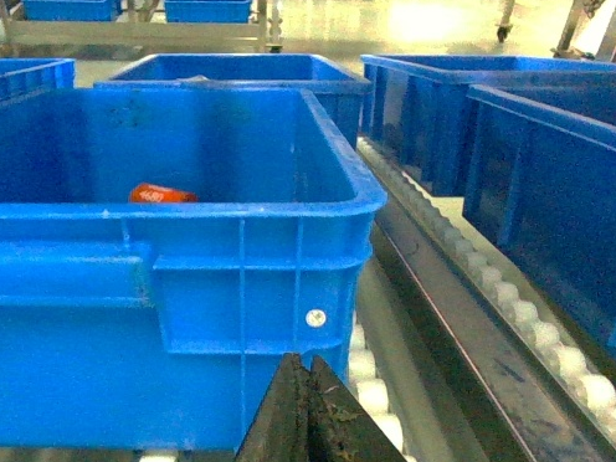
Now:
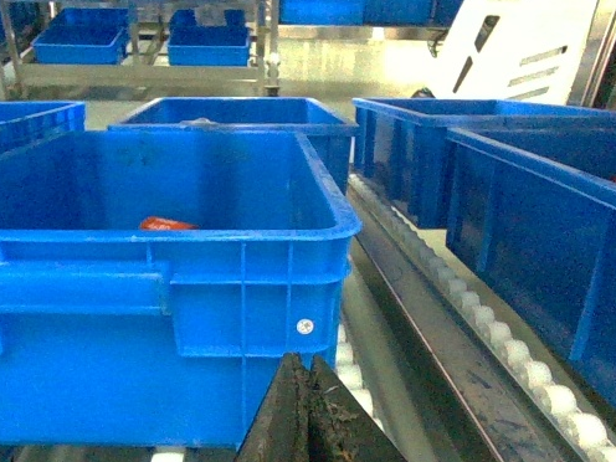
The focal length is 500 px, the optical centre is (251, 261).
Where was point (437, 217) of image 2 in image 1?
[454, 184]
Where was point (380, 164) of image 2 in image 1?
[391, 126]
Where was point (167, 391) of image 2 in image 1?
[153, 391]
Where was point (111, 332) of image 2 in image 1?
[84, 325]
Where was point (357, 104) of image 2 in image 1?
[365, 61]
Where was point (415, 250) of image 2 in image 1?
[429, 220]
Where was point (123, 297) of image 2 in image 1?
[95, 286]
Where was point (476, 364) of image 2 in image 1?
[505, 352]
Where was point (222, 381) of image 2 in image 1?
[218, 381]
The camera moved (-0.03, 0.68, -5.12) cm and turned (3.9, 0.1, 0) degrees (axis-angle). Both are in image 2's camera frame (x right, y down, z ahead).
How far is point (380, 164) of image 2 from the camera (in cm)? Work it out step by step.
Same point in image 1: (391, 126)
Lens distortion: small
Corrected for the turn = (391, 126) rotated by (-3.9, -0.1, 0) degrees = (388, 162)
Parallax in x = 388 − 380 = 8 px, too small to triangulate
Depth ≈ 95.6 cm
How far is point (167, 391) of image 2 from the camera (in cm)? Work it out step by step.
Same point in image 1: (153, 391)
Lens distortion: small
Corrected for the turn = (153, 391) rotated by (-3.9, -0.1, 0) degrees = (150, 428)
Parallax in y = 428 − 391 = 37 px
Pixels from centre = 428 − 261 = 167 px
Depth = (focal length × move down − pixels from centre × move ahead) / parallax = (500 × 0.68 − 167 × (-5.12)) / 37 = (340 − (-855.04)) / 37 = 1195.04 / 37 = 32.3 cm
